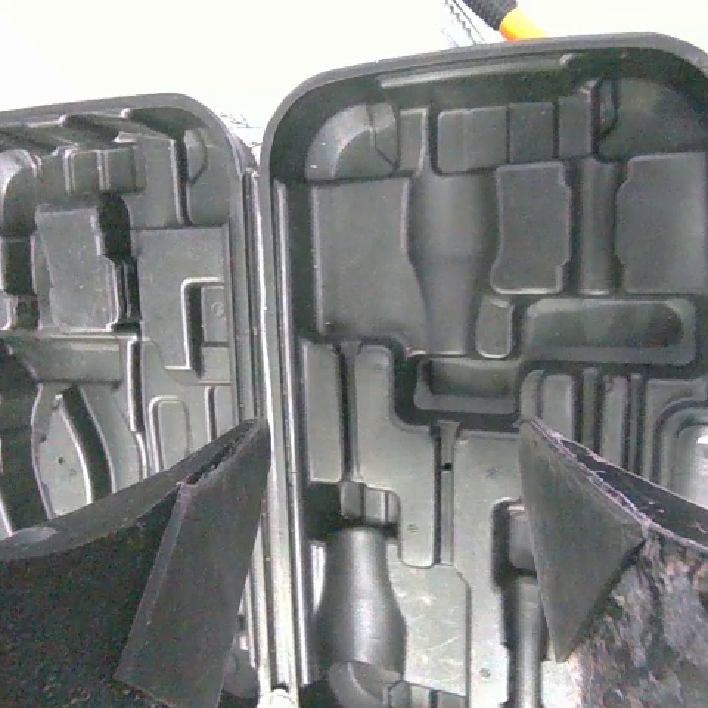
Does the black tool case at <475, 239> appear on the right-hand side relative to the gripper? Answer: yep
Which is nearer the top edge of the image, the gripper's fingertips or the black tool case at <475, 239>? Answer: The black tool case at <475, 239> is closer to the top edge than the gripper's fingertips.
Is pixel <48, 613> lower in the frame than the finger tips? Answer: Yep.
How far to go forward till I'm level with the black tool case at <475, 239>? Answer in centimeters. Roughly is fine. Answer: 7 cm or so.
